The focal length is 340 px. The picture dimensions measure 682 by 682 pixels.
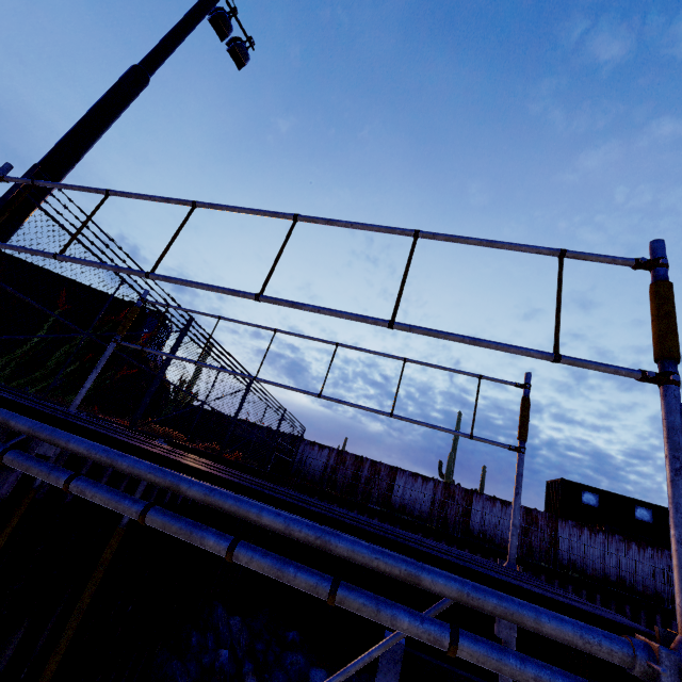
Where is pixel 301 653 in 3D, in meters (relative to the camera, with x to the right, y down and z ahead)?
(-1.51, 11.84, 12.91)

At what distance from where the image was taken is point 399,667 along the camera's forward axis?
980cm

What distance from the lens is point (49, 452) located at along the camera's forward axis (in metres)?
2.98

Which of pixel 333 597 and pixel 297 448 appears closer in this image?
pixel 333 597

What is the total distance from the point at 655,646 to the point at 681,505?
38 cm

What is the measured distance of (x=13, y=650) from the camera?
4.86 metres

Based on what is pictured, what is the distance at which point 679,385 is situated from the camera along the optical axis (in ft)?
3.75

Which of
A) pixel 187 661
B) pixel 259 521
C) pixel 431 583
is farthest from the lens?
pixel 187 661

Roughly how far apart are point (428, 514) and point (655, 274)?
19014mm

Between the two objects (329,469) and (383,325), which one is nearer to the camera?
(383,325)

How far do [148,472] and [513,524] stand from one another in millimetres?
2262

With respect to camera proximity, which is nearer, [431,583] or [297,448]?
[431,583]

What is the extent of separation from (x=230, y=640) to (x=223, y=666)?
1286 mm

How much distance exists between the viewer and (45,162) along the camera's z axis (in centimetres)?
513

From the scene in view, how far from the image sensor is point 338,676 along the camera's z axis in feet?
6.93

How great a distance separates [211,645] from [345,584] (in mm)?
12469

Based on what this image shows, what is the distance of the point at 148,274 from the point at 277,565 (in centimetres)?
142

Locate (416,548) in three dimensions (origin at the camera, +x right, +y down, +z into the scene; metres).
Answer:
(0.26, 0.70, 1.16)

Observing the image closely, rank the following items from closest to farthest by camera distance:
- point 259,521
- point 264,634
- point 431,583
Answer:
point 431,583 → point 259,521 → point 264,634

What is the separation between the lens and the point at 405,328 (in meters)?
1.38

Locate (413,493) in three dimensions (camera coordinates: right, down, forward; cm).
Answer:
(389, 814, 1816)

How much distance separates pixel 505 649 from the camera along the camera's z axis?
0.93 m

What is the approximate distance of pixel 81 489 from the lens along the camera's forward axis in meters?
1.25
